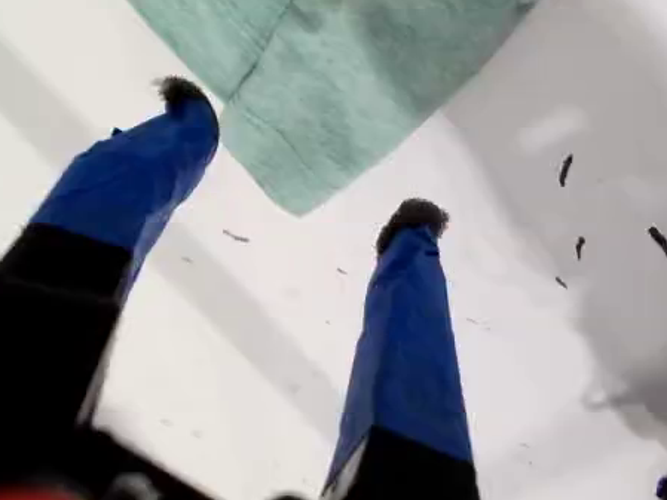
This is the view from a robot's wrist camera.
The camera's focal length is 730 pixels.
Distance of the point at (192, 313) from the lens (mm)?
294 mm from the camera.

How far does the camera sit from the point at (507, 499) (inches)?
It's roughly 12 in from the lens.

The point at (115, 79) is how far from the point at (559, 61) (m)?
That's roughly 0.14 m.

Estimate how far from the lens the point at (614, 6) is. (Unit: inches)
Maybe 7 in.

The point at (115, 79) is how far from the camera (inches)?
9 in, roughly.

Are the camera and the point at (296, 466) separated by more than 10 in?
Yes

